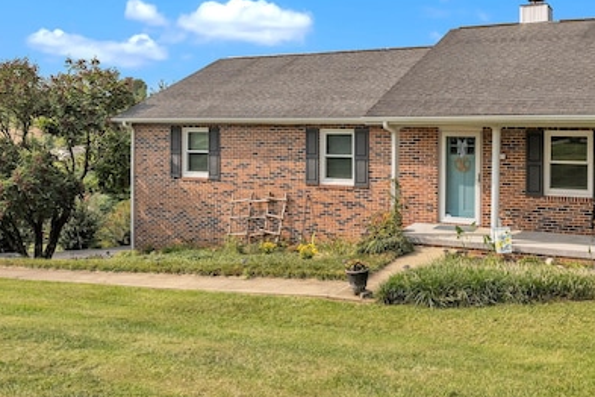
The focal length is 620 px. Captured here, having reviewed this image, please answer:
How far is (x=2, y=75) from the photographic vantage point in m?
18.0

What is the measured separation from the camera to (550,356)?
6.35 meters

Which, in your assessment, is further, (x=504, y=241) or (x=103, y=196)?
(x=103, y=196)

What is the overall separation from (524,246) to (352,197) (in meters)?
4.53

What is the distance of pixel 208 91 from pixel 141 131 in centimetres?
219

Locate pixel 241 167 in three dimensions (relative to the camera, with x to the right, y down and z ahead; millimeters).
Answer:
(-1442, -819, 16206)

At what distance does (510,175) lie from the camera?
13.7 metres

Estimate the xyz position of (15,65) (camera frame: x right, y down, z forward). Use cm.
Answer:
(-814, -387, 1838)

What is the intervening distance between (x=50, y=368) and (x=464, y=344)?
426 centimetres

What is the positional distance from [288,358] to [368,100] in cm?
979

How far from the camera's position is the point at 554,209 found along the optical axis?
13.2m

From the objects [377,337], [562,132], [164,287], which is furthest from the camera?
[562,132]

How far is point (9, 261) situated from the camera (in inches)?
587

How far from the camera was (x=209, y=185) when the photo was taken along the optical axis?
16660 millimetres

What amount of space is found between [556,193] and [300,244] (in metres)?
6.06

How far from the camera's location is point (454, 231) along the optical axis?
13486 millimetres

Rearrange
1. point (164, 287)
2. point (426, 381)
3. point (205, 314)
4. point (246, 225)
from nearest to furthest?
point (426, 381) → point (205, 314) → point (164, 287) → point (246, 225)

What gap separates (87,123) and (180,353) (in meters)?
14.1

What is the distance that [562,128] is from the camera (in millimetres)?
12954

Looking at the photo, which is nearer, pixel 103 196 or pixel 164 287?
pixel 164 287

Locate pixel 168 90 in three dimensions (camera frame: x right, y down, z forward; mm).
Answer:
(-3879, -3292, 18884)

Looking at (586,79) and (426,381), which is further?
(586,79)

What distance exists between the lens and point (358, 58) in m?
18.3
